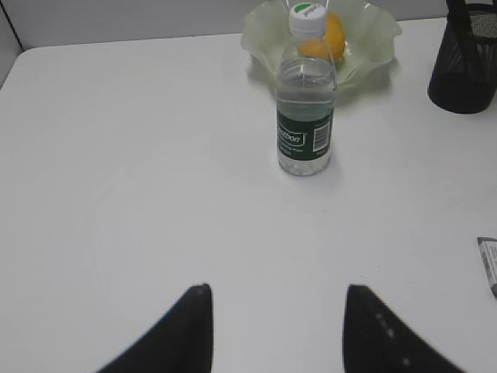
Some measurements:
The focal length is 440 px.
Operator: How far above or below the gripper's pointing line is the bottle at (306,76) in the wrist camera image? In centimetres, please.
Robot: 3.7 centimeters up
Operator: In this picture, the bottle at (306,76) is left of the gripper or right?
Robot: Right
